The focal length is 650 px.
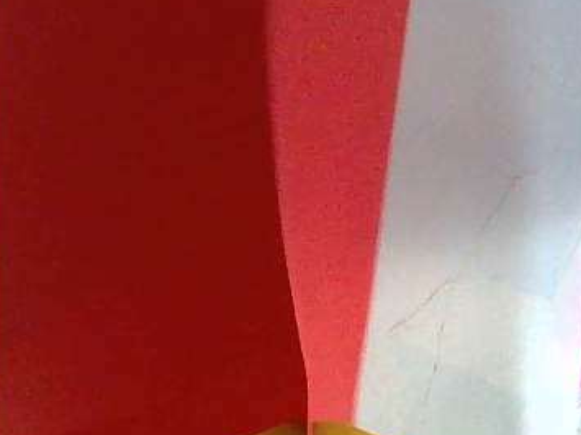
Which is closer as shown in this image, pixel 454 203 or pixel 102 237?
pixel 102 237

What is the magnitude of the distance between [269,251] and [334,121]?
36 mm

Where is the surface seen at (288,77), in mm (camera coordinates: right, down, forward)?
(0, -27, 127)

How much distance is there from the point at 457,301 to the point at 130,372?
151 millimetres

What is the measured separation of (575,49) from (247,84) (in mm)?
190

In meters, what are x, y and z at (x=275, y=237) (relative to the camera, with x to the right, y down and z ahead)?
(-0.003, 0.004, 0.126)

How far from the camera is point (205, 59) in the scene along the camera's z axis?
0.351 feet

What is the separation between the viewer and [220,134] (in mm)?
112

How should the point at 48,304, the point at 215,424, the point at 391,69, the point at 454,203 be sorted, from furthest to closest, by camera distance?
the point at 454,203
the point at 391,69
the point at 215,424
the point at 48,304

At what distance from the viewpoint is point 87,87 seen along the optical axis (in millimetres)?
97

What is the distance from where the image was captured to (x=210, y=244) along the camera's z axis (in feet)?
0.382

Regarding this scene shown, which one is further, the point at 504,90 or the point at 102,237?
the point at 504,90

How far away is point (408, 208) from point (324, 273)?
0.045 meters

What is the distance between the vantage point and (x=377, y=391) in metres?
0.208

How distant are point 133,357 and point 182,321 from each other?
0.035ft

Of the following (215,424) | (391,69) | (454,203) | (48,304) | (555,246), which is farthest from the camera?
(555,246)

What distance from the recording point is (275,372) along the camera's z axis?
0.133 metres

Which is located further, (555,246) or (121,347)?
(555,246)

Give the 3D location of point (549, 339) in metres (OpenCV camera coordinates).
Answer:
(0.136, 0.064, 0.335)

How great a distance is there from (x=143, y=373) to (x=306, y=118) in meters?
0.060

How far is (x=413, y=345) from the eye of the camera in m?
0.218

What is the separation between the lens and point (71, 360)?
4.28 inches

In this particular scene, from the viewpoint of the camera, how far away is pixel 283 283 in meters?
0.130
